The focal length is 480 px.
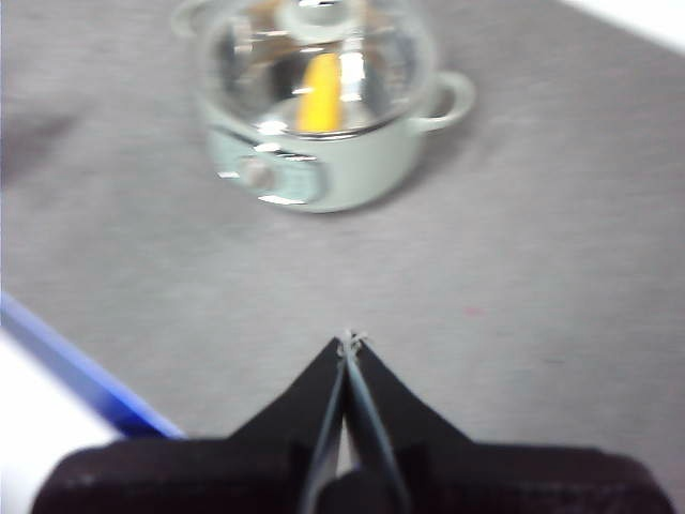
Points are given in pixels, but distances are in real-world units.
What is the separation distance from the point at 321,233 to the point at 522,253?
0.728 ft

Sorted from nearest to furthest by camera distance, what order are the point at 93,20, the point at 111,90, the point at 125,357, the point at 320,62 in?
the point at 125,357, the point at 320,62, the point at 111,90, the point at 93,20

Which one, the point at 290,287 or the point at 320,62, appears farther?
the point at 320,62

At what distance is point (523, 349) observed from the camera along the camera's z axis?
48.0cm

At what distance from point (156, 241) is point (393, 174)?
259 millimetres

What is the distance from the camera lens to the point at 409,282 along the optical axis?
1.667ft

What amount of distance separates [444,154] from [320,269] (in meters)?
0.22

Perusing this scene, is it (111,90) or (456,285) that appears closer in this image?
(456,285)

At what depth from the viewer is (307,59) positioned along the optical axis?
1.828 feet

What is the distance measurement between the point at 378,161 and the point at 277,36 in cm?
19.8

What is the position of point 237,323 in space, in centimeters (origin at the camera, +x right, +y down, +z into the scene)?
(-11.3, 6.8, 47.7)

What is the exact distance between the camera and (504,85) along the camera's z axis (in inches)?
25.51

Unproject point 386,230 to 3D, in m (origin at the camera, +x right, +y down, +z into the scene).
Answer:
(0.040, -0.028, 0.535)

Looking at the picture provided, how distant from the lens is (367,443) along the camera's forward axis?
9.6 centimetres

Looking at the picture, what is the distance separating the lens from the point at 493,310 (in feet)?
1.64

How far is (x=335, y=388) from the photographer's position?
9.9 cm

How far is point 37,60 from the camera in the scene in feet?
2.03
